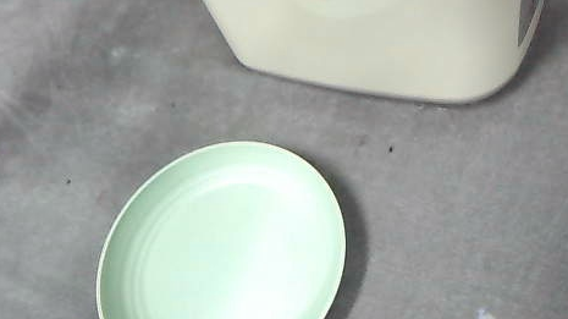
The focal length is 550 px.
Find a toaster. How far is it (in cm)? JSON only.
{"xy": [418, 18], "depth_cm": 34.2}
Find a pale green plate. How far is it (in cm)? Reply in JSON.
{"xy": [220, 269], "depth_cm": 42.5}
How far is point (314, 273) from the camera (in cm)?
40.0
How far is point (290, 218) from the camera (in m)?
0.42
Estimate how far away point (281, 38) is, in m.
0.42
